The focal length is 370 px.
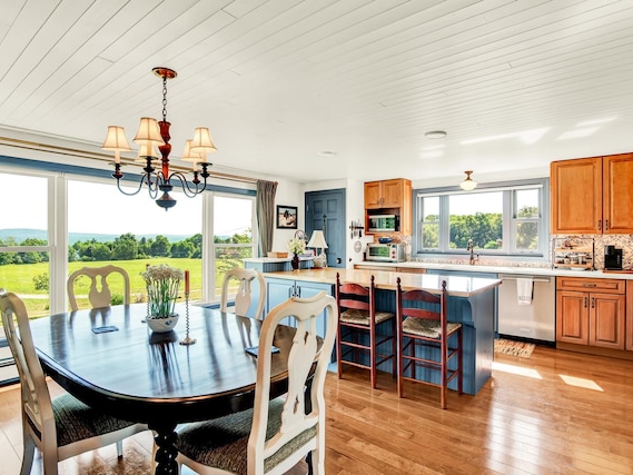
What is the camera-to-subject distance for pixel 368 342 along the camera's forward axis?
12.1 ft

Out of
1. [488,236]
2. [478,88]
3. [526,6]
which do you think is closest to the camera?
[526,6]

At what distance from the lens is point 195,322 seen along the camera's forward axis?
245cm

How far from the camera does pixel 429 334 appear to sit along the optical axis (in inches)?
116

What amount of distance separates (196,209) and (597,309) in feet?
16.6

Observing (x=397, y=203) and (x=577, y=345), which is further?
(x=397, y=203)

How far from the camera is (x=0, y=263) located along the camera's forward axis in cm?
345

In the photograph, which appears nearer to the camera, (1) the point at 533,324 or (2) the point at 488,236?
(1) the point at 533,324

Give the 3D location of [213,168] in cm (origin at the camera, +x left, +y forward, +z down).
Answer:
(143, 513, -96)

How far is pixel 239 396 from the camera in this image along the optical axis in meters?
1.39

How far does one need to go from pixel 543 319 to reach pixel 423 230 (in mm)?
2365

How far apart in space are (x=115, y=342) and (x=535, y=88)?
2.97 m

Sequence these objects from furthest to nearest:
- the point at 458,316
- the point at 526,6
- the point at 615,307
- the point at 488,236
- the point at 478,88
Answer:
the point at 488,236 > the point at 615,307 > the point at 458,316 > the point at 478,88 > the point at 526,6

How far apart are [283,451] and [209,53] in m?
1.95

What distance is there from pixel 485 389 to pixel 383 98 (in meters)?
2.59

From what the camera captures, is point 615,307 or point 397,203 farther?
point 397,203

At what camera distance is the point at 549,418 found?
8.85 ft

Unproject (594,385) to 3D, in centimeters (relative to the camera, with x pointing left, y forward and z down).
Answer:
(-250, 333, 133)

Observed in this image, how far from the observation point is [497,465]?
2.14 metres

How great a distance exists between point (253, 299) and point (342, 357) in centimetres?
140

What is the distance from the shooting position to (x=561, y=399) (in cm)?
302

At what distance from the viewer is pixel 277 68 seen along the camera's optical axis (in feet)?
7.00

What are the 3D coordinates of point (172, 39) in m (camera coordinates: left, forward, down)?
(0.71, 1.83, -0.98)
